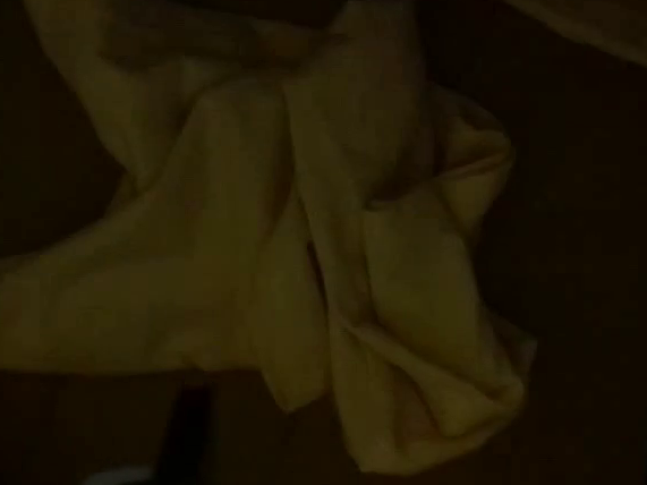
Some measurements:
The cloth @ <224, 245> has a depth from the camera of 31.4 centimeters.
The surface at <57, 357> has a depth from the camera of 32.8 centimeters.
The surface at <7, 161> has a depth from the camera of 33.8 centimeters.
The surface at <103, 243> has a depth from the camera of 31.5 centimeters.
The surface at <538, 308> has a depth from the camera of 36.7 centimeters.
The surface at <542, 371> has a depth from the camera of 37.1 centimeters.
